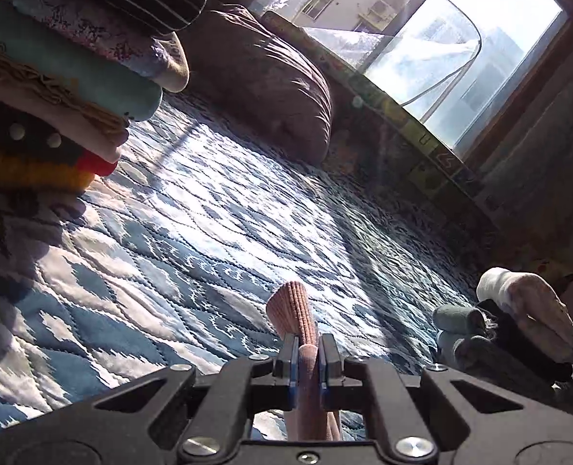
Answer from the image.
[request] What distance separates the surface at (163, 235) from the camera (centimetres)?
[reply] Approx. 34.1 centimetres
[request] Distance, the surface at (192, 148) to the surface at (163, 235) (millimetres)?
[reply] Approx. 322 millimetres
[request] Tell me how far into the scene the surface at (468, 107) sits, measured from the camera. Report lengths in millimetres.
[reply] Approx. 1568 millimetres
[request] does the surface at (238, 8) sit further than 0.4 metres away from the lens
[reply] Yes
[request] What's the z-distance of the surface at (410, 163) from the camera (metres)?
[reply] Approx. 1.642 metres
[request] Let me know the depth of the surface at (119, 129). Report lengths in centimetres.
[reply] Approx. 27.8 centimetres
